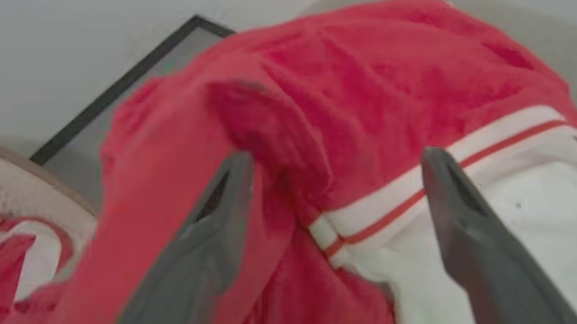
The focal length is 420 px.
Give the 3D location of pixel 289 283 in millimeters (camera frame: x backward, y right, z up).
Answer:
(-160, 1, -43)

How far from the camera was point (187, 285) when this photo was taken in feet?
0.244

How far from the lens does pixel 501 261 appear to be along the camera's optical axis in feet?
0.228

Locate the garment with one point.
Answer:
[394, 66]

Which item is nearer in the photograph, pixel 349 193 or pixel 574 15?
pixel 349 193

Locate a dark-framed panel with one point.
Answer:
(135,75)

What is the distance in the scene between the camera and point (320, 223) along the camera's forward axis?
169 mm

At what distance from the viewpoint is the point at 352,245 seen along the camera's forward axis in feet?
0.542

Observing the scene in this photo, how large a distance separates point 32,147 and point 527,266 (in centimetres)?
71.0

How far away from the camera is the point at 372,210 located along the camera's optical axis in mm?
167

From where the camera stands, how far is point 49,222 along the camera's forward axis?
22.60 inches

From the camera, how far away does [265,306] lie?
6.13 inches

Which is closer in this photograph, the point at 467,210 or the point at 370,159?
the point at 467,210

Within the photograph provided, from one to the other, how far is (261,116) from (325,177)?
0.034m

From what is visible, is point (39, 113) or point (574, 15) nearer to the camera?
point (574, 15)

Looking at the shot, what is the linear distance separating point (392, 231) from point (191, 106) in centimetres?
8.8

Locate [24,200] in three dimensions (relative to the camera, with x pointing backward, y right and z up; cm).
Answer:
(-56.9, -32.4, -4.6)

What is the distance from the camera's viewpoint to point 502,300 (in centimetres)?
6.6

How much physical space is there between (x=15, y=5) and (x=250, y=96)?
1.612 feet
